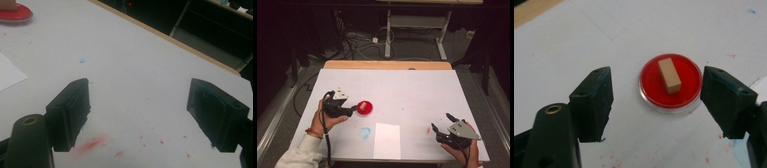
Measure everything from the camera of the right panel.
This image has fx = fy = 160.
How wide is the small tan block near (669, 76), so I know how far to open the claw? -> approximately 1.7 centimeters
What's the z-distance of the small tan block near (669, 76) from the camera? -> approximately 17.3 centimeters
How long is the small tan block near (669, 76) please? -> approximately 3.9 centimeters
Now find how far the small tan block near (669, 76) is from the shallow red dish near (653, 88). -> approximately 3.0 centimeters
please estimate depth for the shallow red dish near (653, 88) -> approximately 19.6 centimeters
